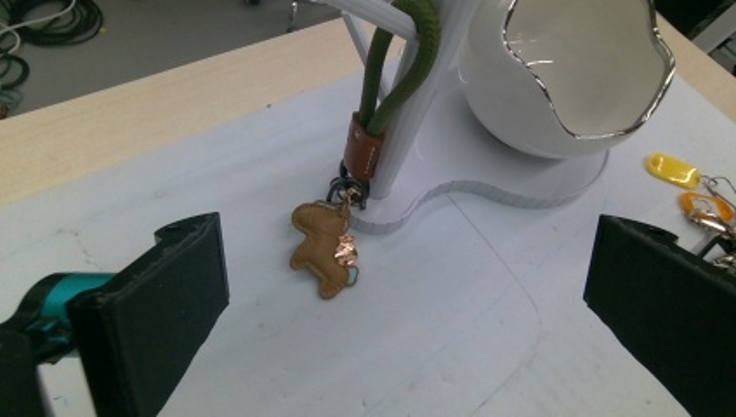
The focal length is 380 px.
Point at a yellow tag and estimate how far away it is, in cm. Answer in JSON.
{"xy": [670, 169], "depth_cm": 32.3}
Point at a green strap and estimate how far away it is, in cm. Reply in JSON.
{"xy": [424, 65], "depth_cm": 14.1}
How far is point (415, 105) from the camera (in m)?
0.169
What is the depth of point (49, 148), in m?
0.252
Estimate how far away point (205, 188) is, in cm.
24.0
